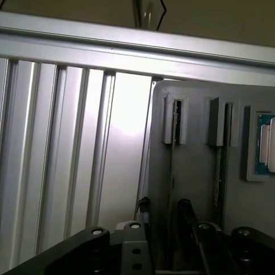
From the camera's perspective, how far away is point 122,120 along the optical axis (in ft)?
0.599

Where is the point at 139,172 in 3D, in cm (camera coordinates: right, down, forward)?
(0.2, 2.8, 18.2)

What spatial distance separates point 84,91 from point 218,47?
0.374 ft

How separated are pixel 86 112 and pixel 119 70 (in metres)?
0.043

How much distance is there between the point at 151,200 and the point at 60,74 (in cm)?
12.4

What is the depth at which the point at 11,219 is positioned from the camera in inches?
7.19

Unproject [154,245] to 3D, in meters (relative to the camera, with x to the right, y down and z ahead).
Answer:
(0.013, 0.083, 0.171)

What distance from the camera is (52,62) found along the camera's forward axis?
0.597 feet

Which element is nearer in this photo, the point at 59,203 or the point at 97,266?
the point at 97,266

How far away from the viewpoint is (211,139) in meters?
0.166

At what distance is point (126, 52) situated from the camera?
0.185 meters

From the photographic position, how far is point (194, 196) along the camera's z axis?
17.6 cm

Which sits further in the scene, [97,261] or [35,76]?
[35,76]

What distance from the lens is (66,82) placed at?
0.183 m

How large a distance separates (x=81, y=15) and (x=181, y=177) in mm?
1030

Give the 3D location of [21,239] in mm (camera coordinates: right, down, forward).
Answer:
(-93, 83, 183)

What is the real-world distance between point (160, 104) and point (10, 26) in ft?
0.435

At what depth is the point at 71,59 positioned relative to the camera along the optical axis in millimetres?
181

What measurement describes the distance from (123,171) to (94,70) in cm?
8.5

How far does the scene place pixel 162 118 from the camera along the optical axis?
0.563ft

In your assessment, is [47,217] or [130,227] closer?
[130,227]
